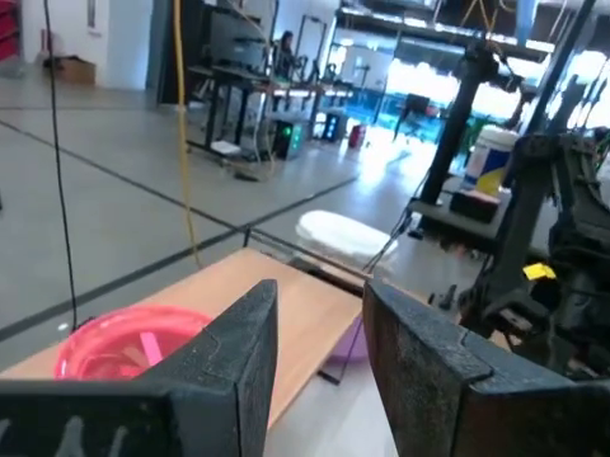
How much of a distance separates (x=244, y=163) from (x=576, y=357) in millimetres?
4305

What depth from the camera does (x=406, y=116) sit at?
214.17 inches

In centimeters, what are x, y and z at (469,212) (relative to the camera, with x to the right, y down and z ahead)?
(43.7, -4.2, 111.8)

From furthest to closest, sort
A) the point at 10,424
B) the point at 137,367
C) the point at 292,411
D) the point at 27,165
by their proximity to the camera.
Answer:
the point at 27,165 > the point at 292,411 > the point at 137,367 > the point at 10,424

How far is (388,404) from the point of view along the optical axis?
8.8 cm

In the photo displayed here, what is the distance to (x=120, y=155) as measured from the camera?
385.5cm

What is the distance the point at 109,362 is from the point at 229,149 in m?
4.35

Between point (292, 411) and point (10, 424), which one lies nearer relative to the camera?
point (10, 424)

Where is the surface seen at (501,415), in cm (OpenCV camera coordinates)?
(2.4, 2.3, 5.0)

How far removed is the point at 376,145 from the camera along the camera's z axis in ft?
18.54

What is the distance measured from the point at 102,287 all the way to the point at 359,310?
1.85 metres

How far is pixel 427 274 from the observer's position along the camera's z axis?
297.7 cm

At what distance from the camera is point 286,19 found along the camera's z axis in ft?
16.05

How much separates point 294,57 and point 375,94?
1197 mm

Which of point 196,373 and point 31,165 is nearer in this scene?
point 196,373

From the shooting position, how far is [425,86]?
17.345 ft

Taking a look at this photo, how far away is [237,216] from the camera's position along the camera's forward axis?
10.673 ft

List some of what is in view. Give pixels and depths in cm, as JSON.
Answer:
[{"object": "pink plate", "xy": [123, 345], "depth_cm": 35.7}]
